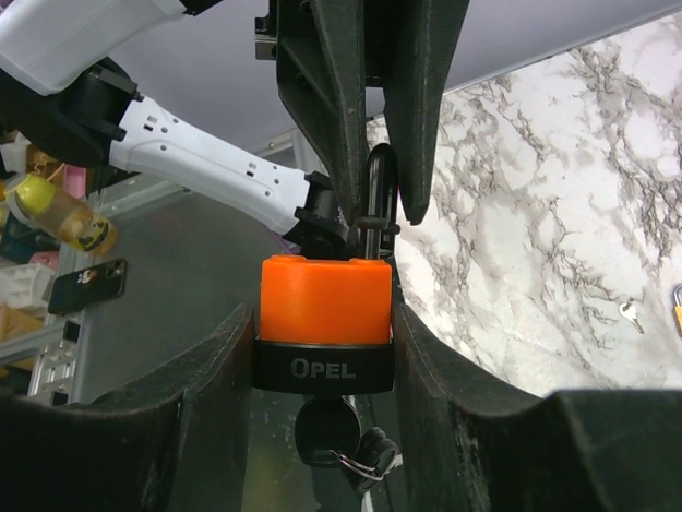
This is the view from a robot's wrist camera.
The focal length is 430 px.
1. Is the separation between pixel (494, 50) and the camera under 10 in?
No.
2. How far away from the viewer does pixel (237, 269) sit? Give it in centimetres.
Estimated at 65.9 cm.
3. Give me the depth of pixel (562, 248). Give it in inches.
20.0 in from the camera.
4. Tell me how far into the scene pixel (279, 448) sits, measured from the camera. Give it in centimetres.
About 51.0 cm from the camera.
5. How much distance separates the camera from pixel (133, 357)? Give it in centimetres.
It's roughly 64.9 cm from the lens.
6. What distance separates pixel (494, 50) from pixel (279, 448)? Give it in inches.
Best guess: 26.2 in.
